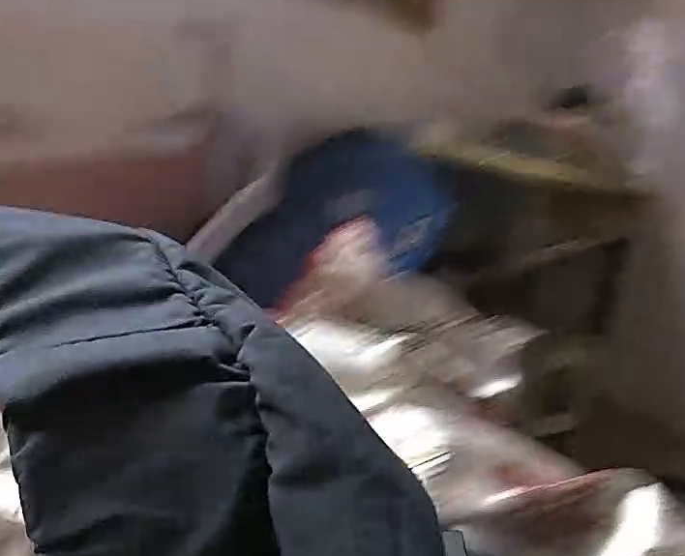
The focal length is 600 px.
How far away does point (403, 80) sit from the point where this was shot?
45.3 inches
What depth would a depth sensor at the camera report for point (10, 20)?
20.6 inches
Can you tell how far point (99, 150) is from the camera?
26.3 inches
Please report how much more distance separates the camera from point (569, 57) than from point (14, 116).
47.2 inches
How far back from the lens is point (62, 23)?
22.7 inches
Roughly how far is point (569, 57) from point (14, 116) in the actual scene?
66.8 inches
